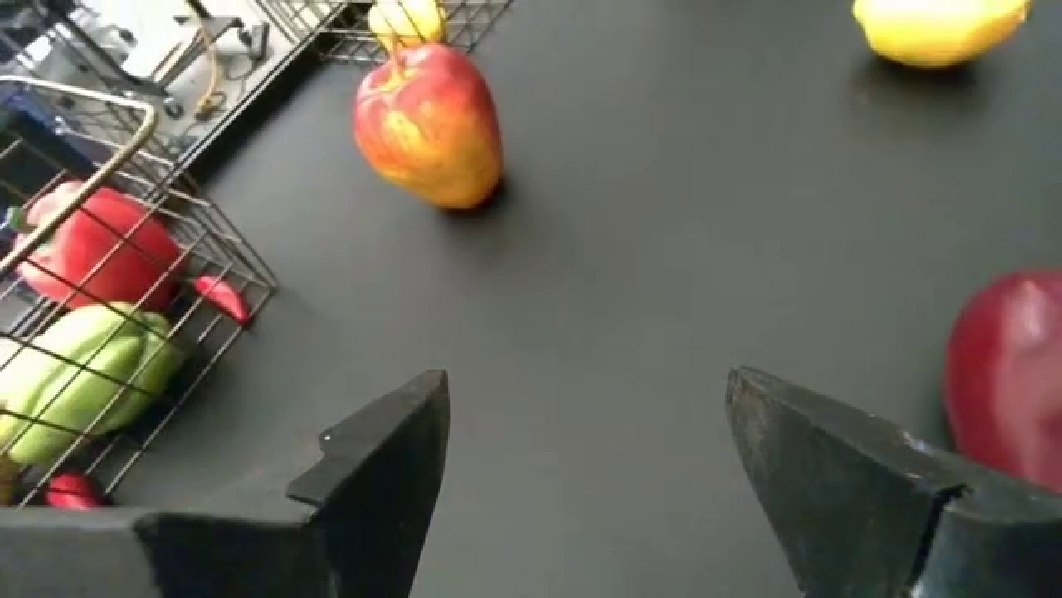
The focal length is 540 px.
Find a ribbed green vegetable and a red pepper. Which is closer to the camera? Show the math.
Ribbed green vegetable: at (35, 376), depth ≈ 27.1 cm
Red pepper: at (83, 241), depth ≈ 30.9 cm
Depths: 27.1 < 30.9
Closer: ribbed green vegetable
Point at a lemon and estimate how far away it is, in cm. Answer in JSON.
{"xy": [931, 34], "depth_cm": 25.3}
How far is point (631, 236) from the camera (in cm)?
28.1
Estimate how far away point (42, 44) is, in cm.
326.8
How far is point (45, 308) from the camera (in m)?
0.38
